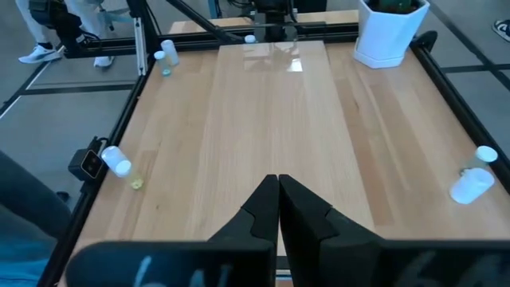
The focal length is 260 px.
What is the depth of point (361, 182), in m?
0.294
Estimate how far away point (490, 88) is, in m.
1.772
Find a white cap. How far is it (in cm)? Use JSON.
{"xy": [486, 154], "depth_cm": 40.2}
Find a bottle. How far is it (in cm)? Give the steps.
Location: (115, 159)
Edge pixels: (106, 148), (139, 188)
Size in pixels = sqrt((139 - 106)^2 + (188 - 148)^2) = 52 px
Actual size ≈ 9.3 cm
Depth = focal length * actual size / size in pixels = 260 * 9.3 / 52 = 46.5 cm
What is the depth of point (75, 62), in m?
2.472
